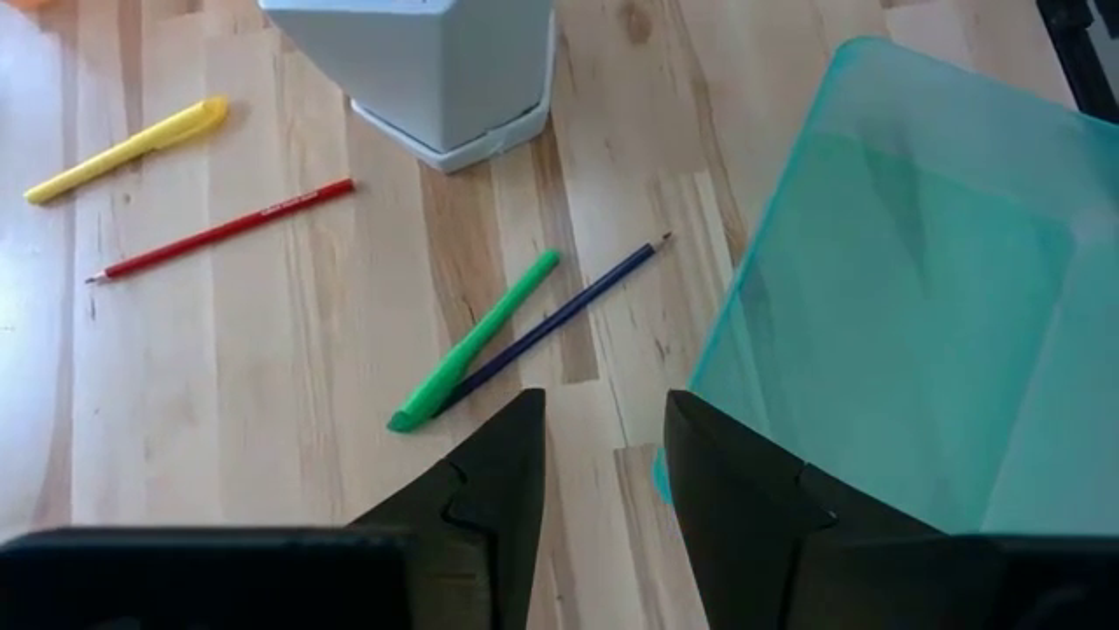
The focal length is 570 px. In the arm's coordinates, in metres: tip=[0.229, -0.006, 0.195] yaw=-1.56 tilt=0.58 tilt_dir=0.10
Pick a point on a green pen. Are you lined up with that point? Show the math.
Green pen: pixel (429, 394)
Spot straight below the gripper: (606, 441)
Gap right in the image ≈ -0.098 m
Gap up in the image ≈ 0.026 m
Image right, in the arm's axes = (cos(yaw), sin(yaw)) = (cos(-1.56), sin(-1.56)) = (0.011, -1.000)
Image up, in the arm's axes = (-sin(yaw), cos(yaw)) = (1.000, 0.011)
Move = gap right × image right + gap up × image up = -0.098 × (0.011, -1.000) + 0.026 × (1.000, 0.011) = (0.025, 0.098) m
Goal = tip + move = (0.229, -0.006) + (0.025, 0.098) = (0.254, 0.092) m
Distance to move = √(0.025² + 0.098²) = 0.101 m
Lined up (within 0.02 m)? 0.101 ≥ 0.02, so no
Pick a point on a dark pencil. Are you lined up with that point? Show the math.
Dark pencil: pixel (642, 254)
Spot straight below the gripper: (606, 441)
Gap right in the image ≈ 0.023 m
Gap up in the image ≈ 0.107 m
Image right, in the arm's axes = (cos(yaw), sin(yaw)) = (cos(-1.56), sin(-1.56)) = (0.011, -1.000)
Image up, in the arm's axes = (-sin(yaw), cos(yaw)) = (1.000, 0.011)
Move = gap right × image right + gap up × image up = 0.023 × (0.011, -1.000) + 0.107 × (1.000, 0.011) = (0.107, -0.022) m
Goal = tip + move = (0.229, -0.006) + (0.107, -0.022) = (0.336, -0.028) m
Distance to move = √(0.107² + (-0.022)²) = 0.109 m
Lined up (within 0.02 m)? 0.109 ≥ 0.02, so no
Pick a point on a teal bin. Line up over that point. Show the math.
Teal bin: pixel (911, 356)
Spot straight below the gripper: (606, 441)
Gap right in the image ≈ 0.172 m
Gap up in the image ≈ 0.045 m
Image right, in the arm's axes = (cos(yaw), sin(yaw)) = (cos(-1.56), sin(-1.56)) = (0.011, -1.000)
Image up, in the arm's axes = (-sin(yaw), cos(yaw)) = (1.000, 0.011)
Move = gap right × image right + gap up × image up = 0.172 × (0.011, -1.000) + 0.045 × (1.000, 0.011) = (0.047, -0.172) m
Goal = tip + move = (0.229, -0.006) + (0.047, -0.172) = (0.276, -0.178) m
Distance to move = √(0.047² + (-0.172)²) = 0.178 m
Already lined up (within 0.02 m)? 0.178 ≥ 0.02, so no
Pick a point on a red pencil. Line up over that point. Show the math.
Red pencil: pixel (219, 233)
Spot straight below the gripper: (606, 441)
Gap right in the image ≈ -0.235 m
Gap up in the image ≈ 0.127 m
Image right, in the arm's axes = (cos(yaw), sin(yaw)) = (cos(-1.56), sin(-1.56)) = (0.011, -1.000)
Image up, in the arm's axes = (-sin(yaw), cos(yaw)) = (1.000, 0.011)
Move = gap right × image right + gap up × image up = -0.235 × (0.011, -1.000) + 0.127 × (1.000, 0.011) = (0.124, 0.236) m
Goal = tip + move = (0.229, -0.006) + (0.124, 0.236) = (0.353, 0.230) m
Distance to move = √(0.124² + 0.236²) = 0.267 m
Already lined up (within 0.02 m)? 0.267 ≥ 0.02, so no
